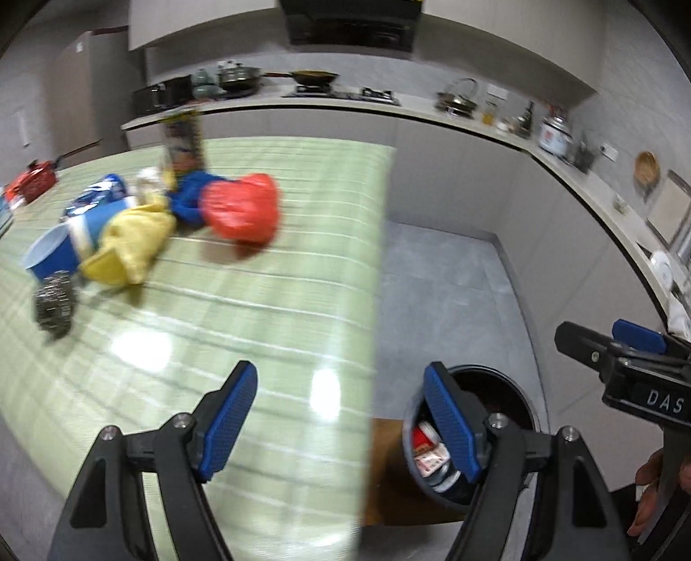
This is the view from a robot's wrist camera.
the tall printed can depth (from camera) (mm) ... 250
yellow bag position in the image ... (130,244)
depth to the surface at (421,110) (mm) ... 1399
shallower of the surface at (244,256) and the kitchen counter @ (548,158) ... surface at (244,256)
camera depth of the red bag @ (242,208) (mm) ... 231
the surface at (468,324) / the surface at (342,100) distance (mm) ... 1424
